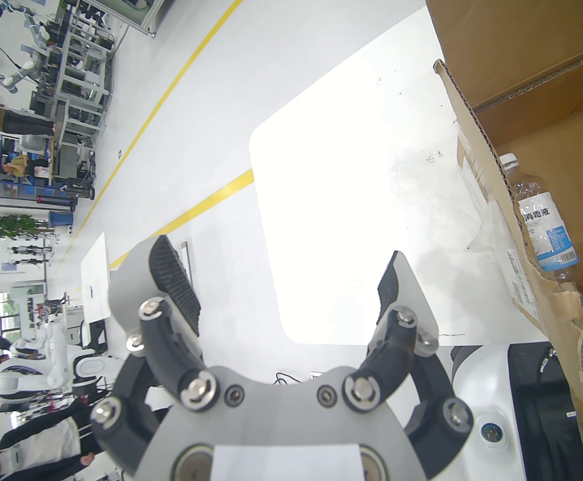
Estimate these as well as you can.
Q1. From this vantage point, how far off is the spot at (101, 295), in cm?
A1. About 147.5 centimeters.

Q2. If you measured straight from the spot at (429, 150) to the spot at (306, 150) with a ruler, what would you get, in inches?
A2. About 9.9 inches.

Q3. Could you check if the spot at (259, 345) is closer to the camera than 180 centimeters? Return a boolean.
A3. True

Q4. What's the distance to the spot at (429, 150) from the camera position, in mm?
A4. About 364 millimeters.

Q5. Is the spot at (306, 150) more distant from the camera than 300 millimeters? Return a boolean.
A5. True

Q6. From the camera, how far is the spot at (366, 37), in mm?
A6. About 1008 millimeters.

